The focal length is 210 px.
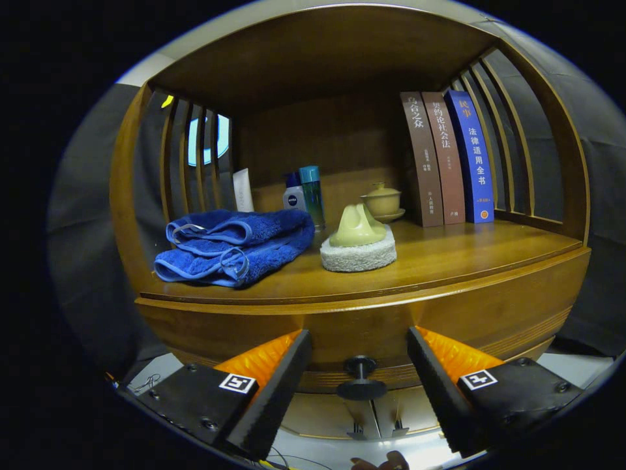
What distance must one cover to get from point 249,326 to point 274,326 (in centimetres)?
2.1

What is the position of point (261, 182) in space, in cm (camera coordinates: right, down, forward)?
(-12.9, -14.5, 50.0)

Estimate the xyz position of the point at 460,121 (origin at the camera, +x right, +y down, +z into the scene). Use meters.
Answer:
(0.209, -0.208, 0.222)

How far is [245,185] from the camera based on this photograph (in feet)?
1.389

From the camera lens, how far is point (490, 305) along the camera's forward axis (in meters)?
0.102

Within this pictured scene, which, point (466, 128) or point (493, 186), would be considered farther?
point (493, 186)

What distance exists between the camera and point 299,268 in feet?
0.698

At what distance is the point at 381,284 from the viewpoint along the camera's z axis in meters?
0.141

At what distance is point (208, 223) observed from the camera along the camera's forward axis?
0.932ft

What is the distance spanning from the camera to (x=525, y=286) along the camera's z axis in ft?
0.305

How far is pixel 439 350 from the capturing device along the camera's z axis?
84 mm

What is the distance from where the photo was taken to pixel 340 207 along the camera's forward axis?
47.5 cm

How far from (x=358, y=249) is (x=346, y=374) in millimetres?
118

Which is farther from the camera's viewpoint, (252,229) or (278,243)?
(278,243)

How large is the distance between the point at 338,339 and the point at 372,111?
0.513 m

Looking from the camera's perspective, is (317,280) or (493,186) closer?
(317,280)

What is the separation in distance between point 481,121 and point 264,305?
0.444 m

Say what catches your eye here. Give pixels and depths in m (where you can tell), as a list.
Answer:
- folded blue towel [233,245]
- white tube [242,188]: 0.425 m
- saucer [397,214]: 0.359 m
- light floor [341,451]
- pale yellow handle [359,241]: 0.181 m
